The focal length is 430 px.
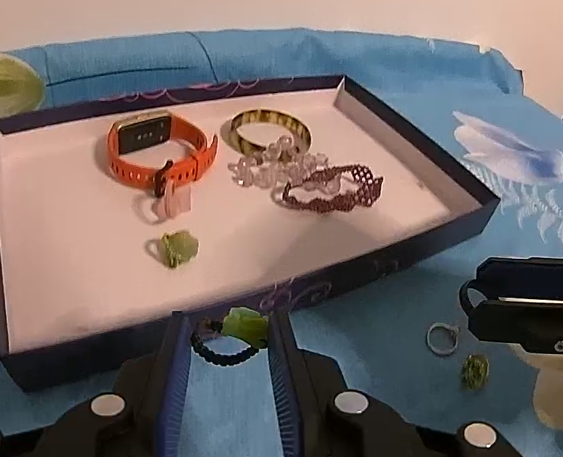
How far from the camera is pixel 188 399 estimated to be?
0.537 feet

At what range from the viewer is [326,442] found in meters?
0.07

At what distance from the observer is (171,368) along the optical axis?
93 millimetres

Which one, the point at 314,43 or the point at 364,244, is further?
the point at 314,43

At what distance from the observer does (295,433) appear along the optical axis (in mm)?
77

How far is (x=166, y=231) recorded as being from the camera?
0.753ft

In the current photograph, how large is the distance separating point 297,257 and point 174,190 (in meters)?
0.08

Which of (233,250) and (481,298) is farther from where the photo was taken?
(233,250)

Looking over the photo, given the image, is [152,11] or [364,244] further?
[152,11]

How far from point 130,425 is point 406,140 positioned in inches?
11.99

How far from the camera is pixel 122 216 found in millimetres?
231

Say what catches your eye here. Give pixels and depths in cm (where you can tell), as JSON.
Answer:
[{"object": "maroon bracelet", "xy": [331, 192]}, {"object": "green ring", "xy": [178, 249]}, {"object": "orange watch", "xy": [157, 155]}, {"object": "yellow-green bangle", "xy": [268, 129]}, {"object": "green stone", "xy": [246, 328], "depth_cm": 12.9}, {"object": "silver ring", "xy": [440, 340]}]

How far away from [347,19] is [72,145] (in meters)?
0.33

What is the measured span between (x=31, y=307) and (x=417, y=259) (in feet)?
0.69

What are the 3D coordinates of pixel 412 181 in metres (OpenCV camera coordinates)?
(0.100, -0.035, 0.315)

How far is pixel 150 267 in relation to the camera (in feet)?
0.69

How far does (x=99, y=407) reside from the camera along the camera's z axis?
0.247 feet

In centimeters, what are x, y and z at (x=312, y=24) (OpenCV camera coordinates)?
(3.8, -21.5, 41.8)
